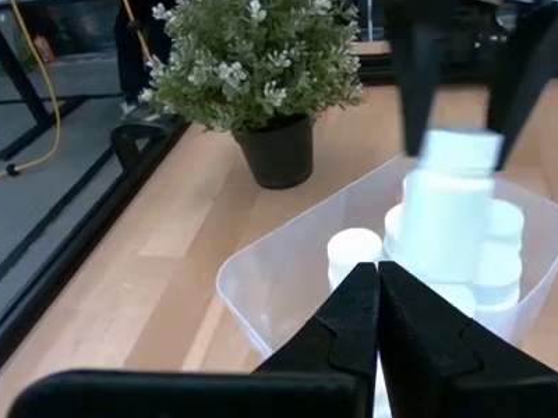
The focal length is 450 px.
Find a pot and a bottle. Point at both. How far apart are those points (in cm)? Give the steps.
Pot: pixel (278, 145), depth ≈ 42.7 cm
Bottle: pixel (448, 195), depth ≈ 20.2 cm
Offset across the image ≈ 11.0 cm
Depth offset = 42.7 − 20.2 = 22.5 cm
Total distance = √(offset across the image² + depth offset²) = √(11.0² + 22.5²) = 25.0 cm
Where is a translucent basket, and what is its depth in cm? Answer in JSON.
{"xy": [271, 276], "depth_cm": 32.5}
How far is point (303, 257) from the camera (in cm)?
34.2
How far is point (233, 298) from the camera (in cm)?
29.1
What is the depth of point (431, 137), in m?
0.205
